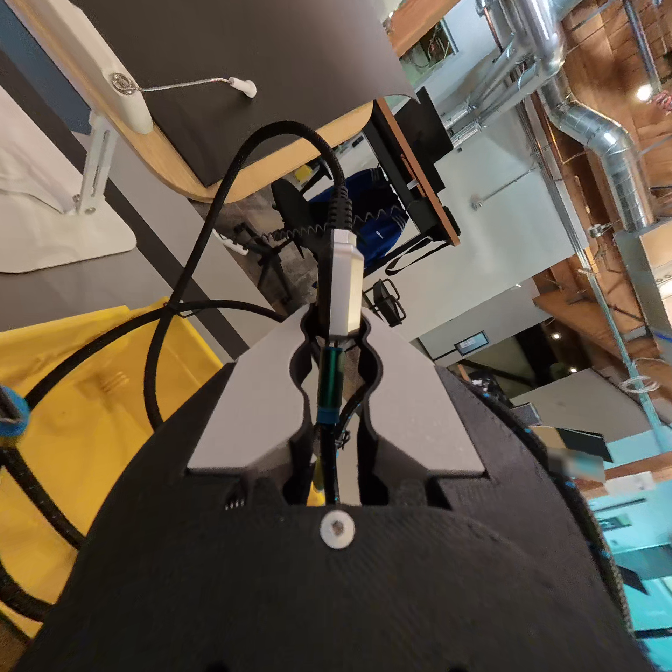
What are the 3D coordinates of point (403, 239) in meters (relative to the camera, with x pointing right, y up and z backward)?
(1.018, 1.455, -4.239)

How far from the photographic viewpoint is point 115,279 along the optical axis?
0.30 m

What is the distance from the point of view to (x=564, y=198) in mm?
3576

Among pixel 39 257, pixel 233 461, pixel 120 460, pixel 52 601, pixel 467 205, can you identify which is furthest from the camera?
pixel 467 205

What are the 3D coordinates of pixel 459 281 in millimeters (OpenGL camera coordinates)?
(1936, 848, -4423)

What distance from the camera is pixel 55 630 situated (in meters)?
0.04

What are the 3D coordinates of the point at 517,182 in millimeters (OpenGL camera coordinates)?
(2455, 2073, -3807)

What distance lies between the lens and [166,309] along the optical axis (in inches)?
7.26

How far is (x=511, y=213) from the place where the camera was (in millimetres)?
3956

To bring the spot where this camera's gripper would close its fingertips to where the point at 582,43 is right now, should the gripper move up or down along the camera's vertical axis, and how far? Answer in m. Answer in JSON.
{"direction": "up", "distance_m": 2.796}

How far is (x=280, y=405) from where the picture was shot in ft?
0.26

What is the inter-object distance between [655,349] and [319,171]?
17.353 feet

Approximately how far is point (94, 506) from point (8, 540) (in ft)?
0.13

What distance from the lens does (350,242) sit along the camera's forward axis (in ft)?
0.38

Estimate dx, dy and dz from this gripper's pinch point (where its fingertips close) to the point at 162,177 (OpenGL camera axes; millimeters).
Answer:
(-122, 96, -45)

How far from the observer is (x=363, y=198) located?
1938 millimetres

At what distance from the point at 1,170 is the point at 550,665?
434 millimetres

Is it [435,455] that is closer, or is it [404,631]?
[404,631]

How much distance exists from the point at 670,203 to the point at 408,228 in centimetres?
259.9

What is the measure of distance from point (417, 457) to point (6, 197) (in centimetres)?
39.1

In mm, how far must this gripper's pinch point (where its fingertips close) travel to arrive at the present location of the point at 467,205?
4642

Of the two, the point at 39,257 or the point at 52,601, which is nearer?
the point at 52,601

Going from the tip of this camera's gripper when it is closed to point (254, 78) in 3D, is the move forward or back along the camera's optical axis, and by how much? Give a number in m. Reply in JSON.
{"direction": "forward", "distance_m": 0.073}

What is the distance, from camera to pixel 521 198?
387.2 centimetres

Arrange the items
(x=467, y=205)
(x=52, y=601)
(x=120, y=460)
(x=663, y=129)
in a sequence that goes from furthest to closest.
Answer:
(x=467, y=205)
(x=663, y=129)
(x=120, y=460)
(x=52, y=601)

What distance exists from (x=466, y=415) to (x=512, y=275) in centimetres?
506.3

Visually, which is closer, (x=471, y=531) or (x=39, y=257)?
(x=471, y=531)
